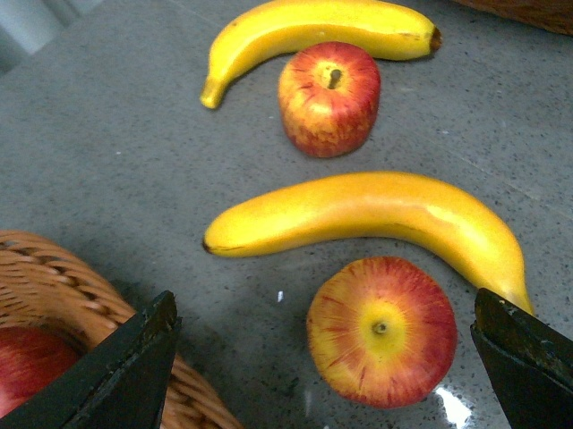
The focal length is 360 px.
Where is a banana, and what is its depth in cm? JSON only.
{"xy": [423, 210], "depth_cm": 19.9}
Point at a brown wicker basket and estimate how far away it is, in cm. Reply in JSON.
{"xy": [50, 290], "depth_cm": 19.9}
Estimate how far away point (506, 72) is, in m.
0.268
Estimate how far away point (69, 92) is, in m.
0.353
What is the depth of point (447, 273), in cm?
21.7
